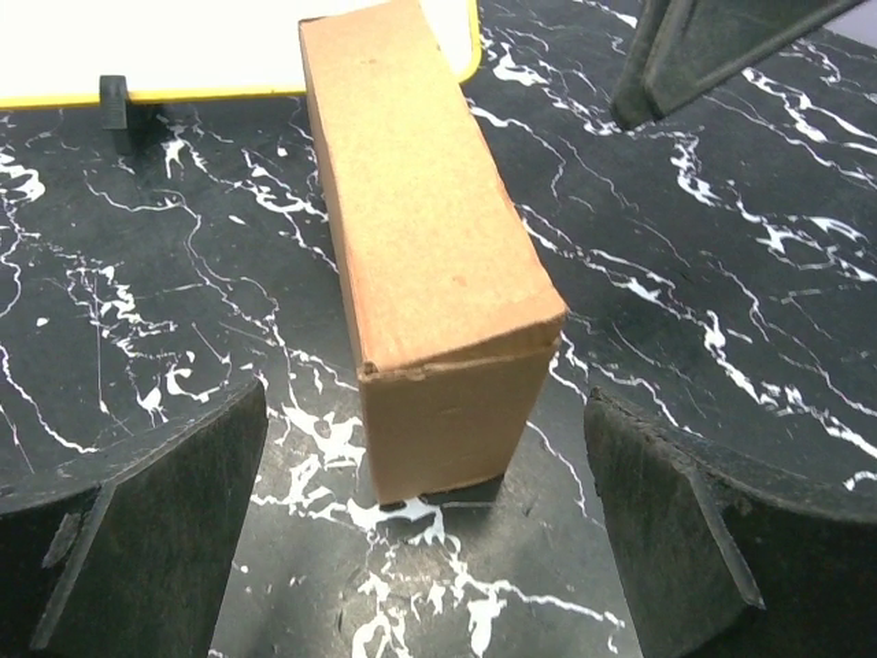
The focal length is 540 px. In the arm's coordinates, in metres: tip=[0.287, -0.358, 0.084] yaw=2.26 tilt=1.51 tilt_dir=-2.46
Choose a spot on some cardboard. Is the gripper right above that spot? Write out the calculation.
Cardboard: at (455, 309)
Going straight down, the gripper lands at: (422, 400)
Gap right in the picture ~ 0.007 m
Gap up in the picture ~ 0.011 m
Picture right, in the arm's axes = (cos(yaw), sin(yaw)) = (cos(2.26), sin(2.26)) = (-0.636, 0.772)
Picture up, in the arm's axes = (-sin(yaw), cos(yaw)) = (-0.772, -0.636)
Move = gap right * picture right + gap up * picture up = 0.007 * (-0.636, 0.772) + 0.011 * (-0.772, -0.636) = (-0.013, -0.002) m
Target = tip + move = (0.287, -0.358) + (-0.013, -0.002) = (0.274, -0.360) m
Distance to move = sqrt((-0.013)**2 + (-0.002)**2) = 0.013 m
Lined up (within 0.02 m)? 0.013 < 0.02, so yes
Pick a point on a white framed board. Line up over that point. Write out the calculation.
White framed board: at (178, 51)
Going straight down, the gripper lands at: (422, 400)
Gap right in the picture ~ -0.142 m
Gap up in the picture ~ 0.235 m
Picture right, in the arm's axes = (cos(yaw), sin(yaw)) = (cos(2.26), sin(2.26)) = (-0.636, 0.772)
Picture up, in the arm's axes = (-sin(yaw), cos(yaw)) = (-0.772, -0.636)
Move = gap right * picture right + gap up * picture up = -0.142 * (-0.636, 0.772) + 0.235 * (-0.772, -0.636) = (-0.091, -0.259) m
Target = tip + move = (0.287, -0.358) + (-0.091, -0.259) = (0.196, -0.617) m
Distance to move = sqrt((-0.091)**2 + (-0.259)**2) = 0.275 m
Lined up before moving (within 0.02 m)? 0.275 >= 0.02, so no
